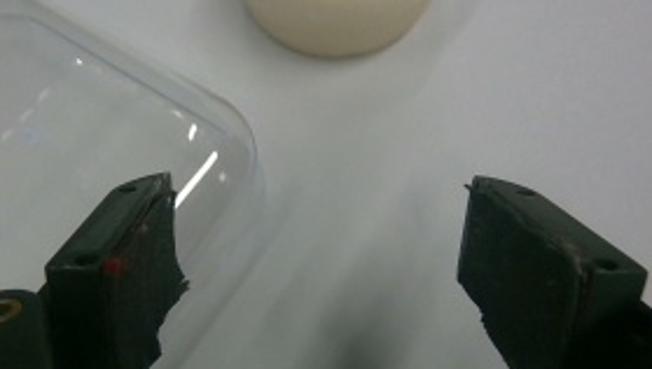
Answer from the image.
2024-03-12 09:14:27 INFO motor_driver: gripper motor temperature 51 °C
Query: Estimate the camera's range to pixel (246, 190). In centimeters, please.
Result: Close to 15.1 centimetres.
Query: What depth would a depth sensor at the camera report for pixel (286, 113), in centimeters?
Result: Looks like 16.3 centimetres.
Query: Is the distance from the camera to pixel (650, 190) greater than the distance to pixel (246, 31)? True or false?
Result: false
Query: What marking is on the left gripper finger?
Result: It has a small red mark on it.
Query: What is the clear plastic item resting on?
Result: A white surface
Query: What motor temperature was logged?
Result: 51 °C
Query: How far does the camera sit from the point at pixel (10, 162), in centimeters?
Result: I'd estimate 15.4 centimetres.
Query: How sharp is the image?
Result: The image is somewhat soft and grainy.
